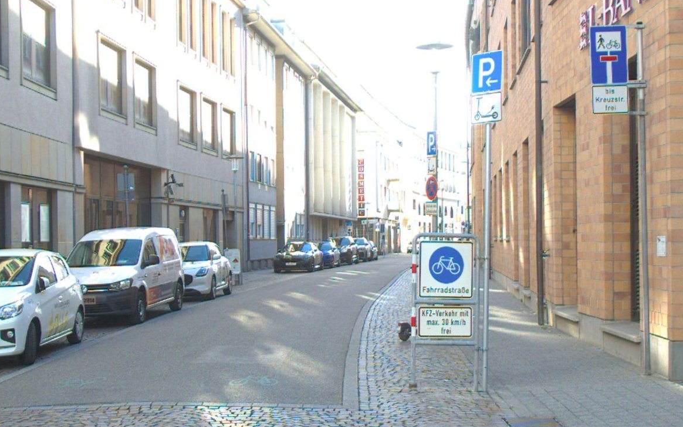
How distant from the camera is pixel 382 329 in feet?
53.5

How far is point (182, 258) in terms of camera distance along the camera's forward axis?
21428 mm

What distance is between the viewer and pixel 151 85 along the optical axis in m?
32.2

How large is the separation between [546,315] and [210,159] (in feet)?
81.1

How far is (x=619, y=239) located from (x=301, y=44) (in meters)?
49.4

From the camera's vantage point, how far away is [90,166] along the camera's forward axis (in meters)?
27.3

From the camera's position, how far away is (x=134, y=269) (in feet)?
59.2

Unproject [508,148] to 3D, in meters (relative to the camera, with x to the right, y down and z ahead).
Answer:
(4.74, -1.75, 27.05)

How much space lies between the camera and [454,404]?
31.0 ft

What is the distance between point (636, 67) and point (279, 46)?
4295 centimetres

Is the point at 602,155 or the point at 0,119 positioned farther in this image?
the point at 0,119

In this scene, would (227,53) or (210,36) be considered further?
(227,53)

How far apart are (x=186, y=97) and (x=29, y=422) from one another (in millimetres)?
28788

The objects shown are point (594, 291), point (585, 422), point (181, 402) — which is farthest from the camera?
point (594, 291)

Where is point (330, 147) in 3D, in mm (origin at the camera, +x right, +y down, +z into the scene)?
(-821, -4551, 68904)

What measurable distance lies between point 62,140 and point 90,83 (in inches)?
99.0

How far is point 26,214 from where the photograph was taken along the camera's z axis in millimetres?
21837

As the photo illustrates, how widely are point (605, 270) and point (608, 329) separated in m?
0.85

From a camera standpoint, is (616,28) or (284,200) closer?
(616,28)

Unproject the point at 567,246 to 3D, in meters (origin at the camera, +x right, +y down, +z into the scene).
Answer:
(3.76, 0.52, 15.81)

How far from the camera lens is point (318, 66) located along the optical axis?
61.5m

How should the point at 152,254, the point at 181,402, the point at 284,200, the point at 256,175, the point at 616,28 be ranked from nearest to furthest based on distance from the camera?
the point at 181,402
the point at 616,28
the point at 152,254
the point at 256,175
the point at 284,200

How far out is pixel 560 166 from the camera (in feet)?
52.0
